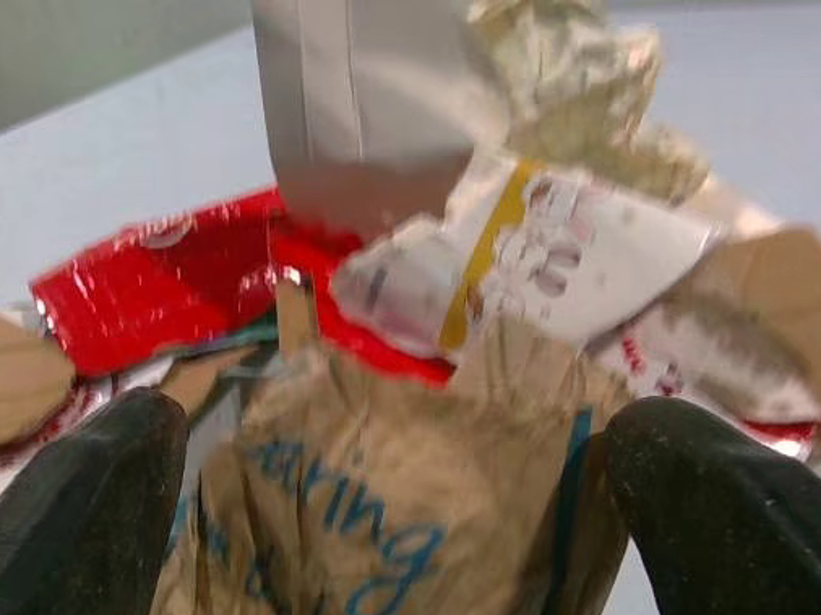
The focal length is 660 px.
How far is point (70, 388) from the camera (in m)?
0.221
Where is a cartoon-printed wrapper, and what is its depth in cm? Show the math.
Pixel: (550, 247)
Edges: (458, 185), (586, 341)
Size in pixels = sqrt((586 - 458)^2 + (341 - 185)^2) = 202 px
Physical size: about 5.8 cm
Depth = focal length * physical size / size in pixels = 660 * 5.8 / 202 = 19.0 cm
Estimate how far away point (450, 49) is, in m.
0.196
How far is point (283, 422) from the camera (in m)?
0.105
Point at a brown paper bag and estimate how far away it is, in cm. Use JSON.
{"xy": [385, 583], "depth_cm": 9.7}
